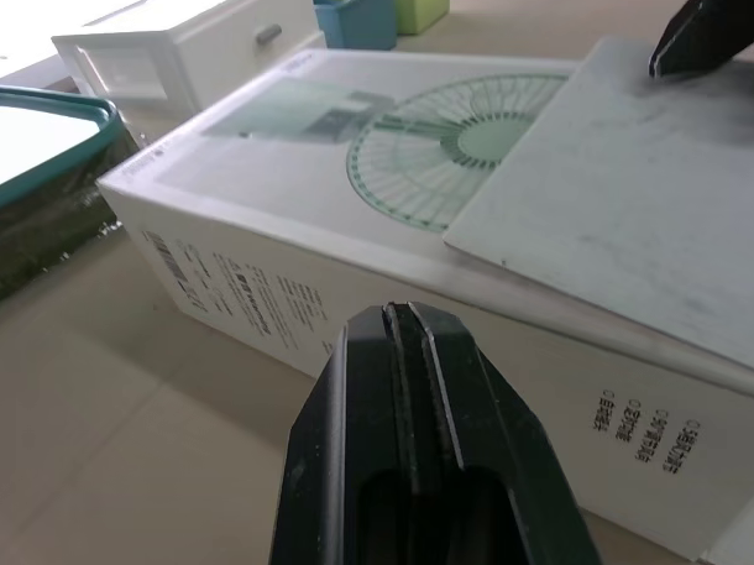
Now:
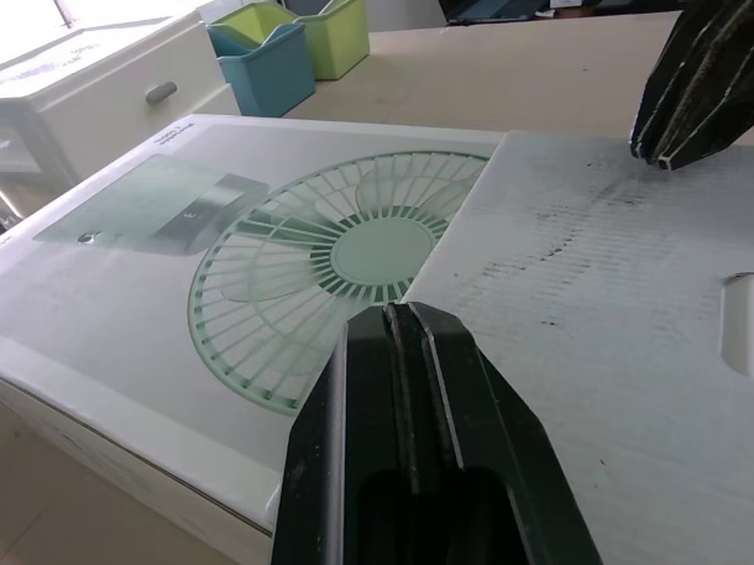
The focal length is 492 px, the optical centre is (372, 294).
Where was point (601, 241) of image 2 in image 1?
[680, 134]
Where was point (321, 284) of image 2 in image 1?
[454, 160]
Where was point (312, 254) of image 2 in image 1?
[441, 142]
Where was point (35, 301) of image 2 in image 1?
[218, 173]
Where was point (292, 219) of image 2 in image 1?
[419, 120]
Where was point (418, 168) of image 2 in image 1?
[521, 87]
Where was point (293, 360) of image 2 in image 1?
[440, 204]
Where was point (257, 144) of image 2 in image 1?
[376, 69]
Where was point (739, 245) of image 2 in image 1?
out of view
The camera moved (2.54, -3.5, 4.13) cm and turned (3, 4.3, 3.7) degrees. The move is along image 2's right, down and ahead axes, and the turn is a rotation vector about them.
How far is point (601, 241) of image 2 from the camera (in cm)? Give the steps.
Match in image 1: (680, 134)
Lens distortion: small
Corrected for the turn = (680, 134) rotated by (-3, -4.3, -3.7) degrees = (617, 151)
Disparity in y = 151 - 241 = -90 px
Pixels from centre = 151 - 294 = -143 px
Depth = (focal length · move down - pixels from centre · move ahead) / disparity = (492 · (-3.5) - (-143) · 4.13) / (-90) = (-1722 - (-590.59)) / (-90) = -1131.41 / (-90) = 12.6 cm
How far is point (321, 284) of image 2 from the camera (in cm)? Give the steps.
Match in image 1: (454, 160)
Lens distortion: small
Corrected for the turn = (454, 160) rotated by (-3, -4.3, -3.7) degrees = (408, 185)
Disparity in y = 185 - 284 = -99 px
Pixels from centre = 185 - 294 = -109 px
Depth = (focal length · move down - pixels from centre · move ahead) / disparity = (492 · (-3.5) - (-109) · 4.13) / (-99) = (-1722 - (-450.17)) / (-99) = -1271.83 / (-99) = 12.8 cm
